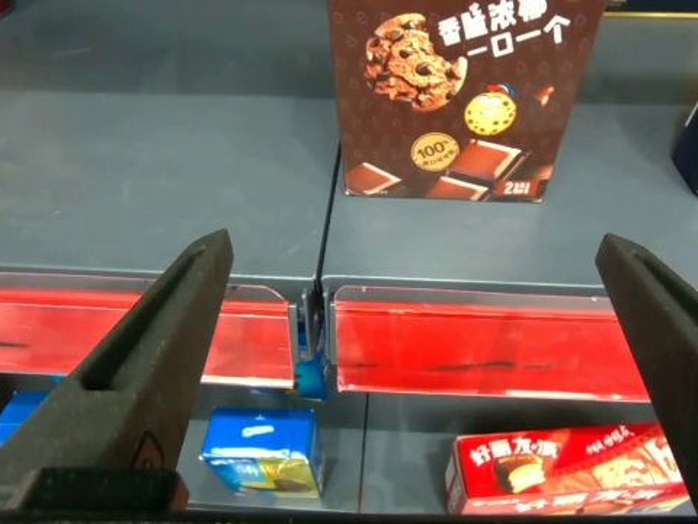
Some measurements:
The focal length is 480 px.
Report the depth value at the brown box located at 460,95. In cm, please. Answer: 18.3 centimetres.
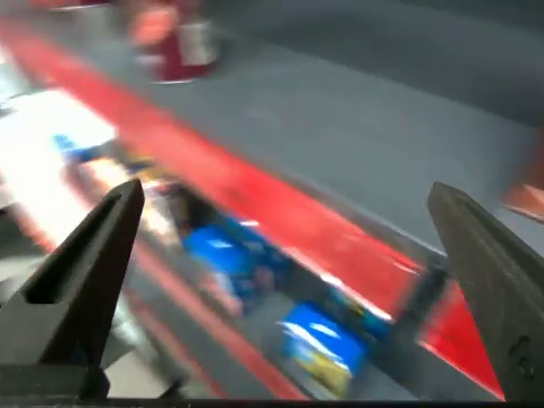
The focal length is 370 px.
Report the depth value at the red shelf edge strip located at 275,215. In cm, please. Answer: 24.9 centimetres.
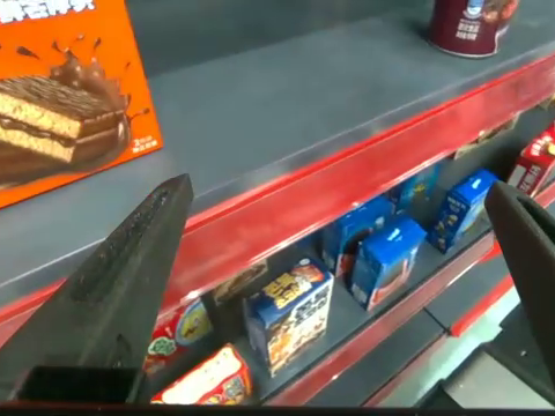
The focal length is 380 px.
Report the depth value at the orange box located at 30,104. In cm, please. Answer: 17.9 centimetres.
